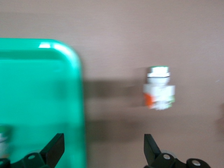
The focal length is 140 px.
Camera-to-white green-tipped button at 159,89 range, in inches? Roughly 7.7in.
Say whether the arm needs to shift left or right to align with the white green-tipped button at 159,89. Right.
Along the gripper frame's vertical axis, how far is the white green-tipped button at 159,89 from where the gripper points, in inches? 2.1in up.
